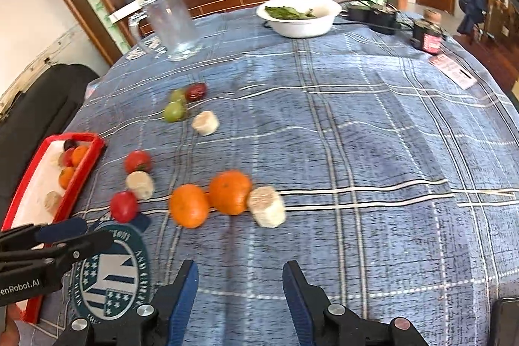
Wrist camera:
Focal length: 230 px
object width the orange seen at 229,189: 3.2 cm
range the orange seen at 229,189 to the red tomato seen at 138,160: 12.3 cm
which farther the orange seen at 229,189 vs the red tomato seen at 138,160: the red tomato
